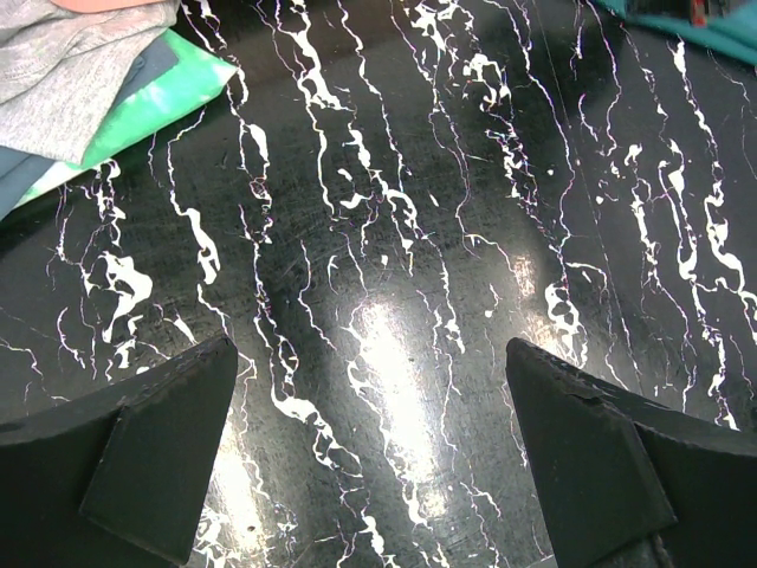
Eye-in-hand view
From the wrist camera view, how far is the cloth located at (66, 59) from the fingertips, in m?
approx 0.254 metres

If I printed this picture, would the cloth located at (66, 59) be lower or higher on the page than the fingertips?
higher

